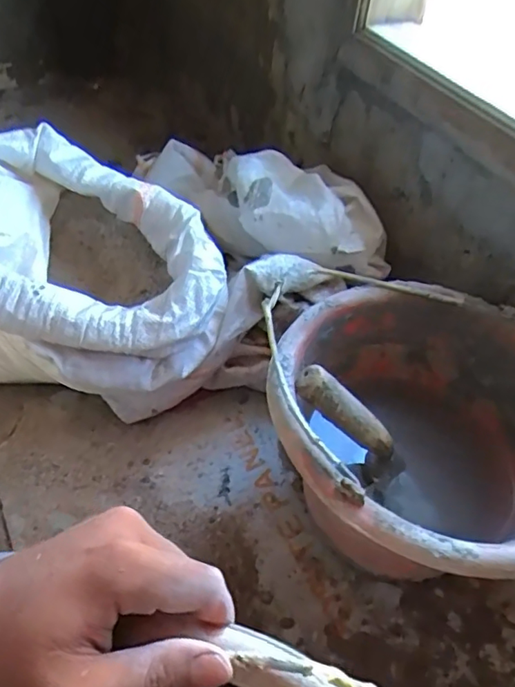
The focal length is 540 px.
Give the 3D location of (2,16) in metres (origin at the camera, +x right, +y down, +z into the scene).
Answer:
(-0.489, -0.625, 1.031)

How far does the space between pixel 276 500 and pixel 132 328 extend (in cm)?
25.1

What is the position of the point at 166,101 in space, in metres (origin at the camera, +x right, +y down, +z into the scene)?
(-0.194, -0.518, 1.151)

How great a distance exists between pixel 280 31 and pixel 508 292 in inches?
19.29

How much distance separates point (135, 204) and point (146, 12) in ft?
2.577

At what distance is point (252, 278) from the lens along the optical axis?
0.570 metres

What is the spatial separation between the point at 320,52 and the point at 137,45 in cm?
66.8

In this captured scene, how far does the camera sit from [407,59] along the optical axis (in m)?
0.580

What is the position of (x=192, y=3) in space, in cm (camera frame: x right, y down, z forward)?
(-12.0, -62.8, 99.4)

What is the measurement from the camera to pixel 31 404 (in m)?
0.655

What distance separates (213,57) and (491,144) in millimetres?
642

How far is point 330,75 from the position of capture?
68.0 centimetres

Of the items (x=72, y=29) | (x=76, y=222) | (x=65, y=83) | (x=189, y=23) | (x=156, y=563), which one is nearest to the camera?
(x=156, y=563)

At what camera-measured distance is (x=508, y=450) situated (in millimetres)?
531

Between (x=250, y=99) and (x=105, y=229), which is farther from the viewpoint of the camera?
(x=250, y=99)

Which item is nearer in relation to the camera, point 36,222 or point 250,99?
point 36,222

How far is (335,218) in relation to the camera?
0.605 meters

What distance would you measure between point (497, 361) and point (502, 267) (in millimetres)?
98

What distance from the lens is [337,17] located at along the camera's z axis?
639 millimetres

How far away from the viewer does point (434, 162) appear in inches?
23.22

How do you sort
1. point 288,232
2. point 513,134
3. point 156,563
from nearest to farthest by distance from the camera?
point 156,563, point 513,134, point 288,232

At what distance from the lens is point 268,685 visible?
246 mm

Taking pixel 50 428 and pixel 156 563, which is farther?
pixel 50 428
